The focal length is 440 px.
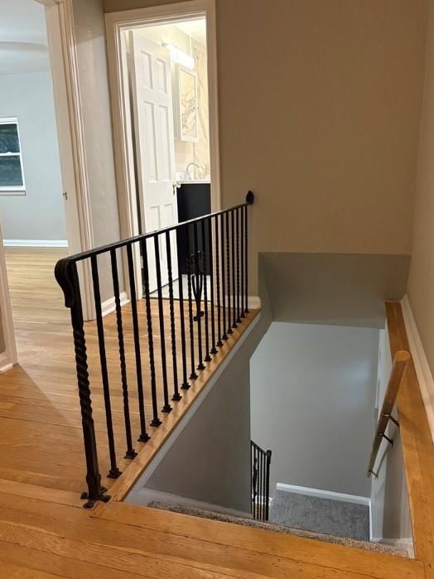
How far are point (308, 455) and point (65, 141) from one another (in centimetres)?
524

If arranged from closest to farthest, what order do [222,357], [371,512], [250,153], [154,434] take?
[154,434], [222,357], [250,153], [371,512]

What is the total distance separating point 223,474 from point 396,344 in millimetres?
1367

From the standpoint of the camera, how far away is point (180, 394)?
2249mm

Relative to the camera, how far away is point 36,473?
5.56 ft

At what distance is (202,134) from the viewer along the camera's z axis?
215 inches

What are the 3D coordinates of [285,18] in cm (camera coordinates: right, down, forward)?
(47, -185, 298)

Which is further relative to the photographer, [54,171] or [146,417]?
[54,171]

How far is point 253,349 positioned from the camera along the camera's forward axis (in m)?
3.50

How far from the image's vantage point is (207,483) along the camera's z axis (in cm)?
258

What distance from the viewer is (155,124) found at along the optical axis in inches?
154

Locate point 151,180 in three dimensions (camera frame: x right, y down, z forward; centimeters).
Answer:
(-59, -97, 390)

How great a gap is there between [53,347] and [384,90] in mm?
2796

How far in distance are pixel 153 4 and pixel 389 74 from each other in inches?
69.0

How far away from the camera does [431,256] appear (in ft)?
7.73

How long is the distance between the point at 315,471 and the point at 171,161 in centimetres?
470

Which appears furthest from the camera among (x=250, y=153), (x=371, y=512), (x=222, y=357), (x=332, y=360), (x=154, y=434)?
(x=332, y=360)

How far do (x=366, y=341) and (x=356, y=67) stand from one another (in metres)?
3.62

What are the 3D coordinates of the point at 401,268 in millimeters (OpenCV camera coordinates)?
(1392, -158, 3355)

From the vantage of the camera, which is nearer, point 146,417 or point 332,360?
point 146,417

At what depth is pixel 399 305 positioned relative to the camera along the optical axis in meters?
3.49

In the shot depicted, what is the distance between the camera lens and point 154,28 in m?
4.06

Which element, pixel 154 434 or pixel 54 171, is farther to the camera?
pixel 54 171
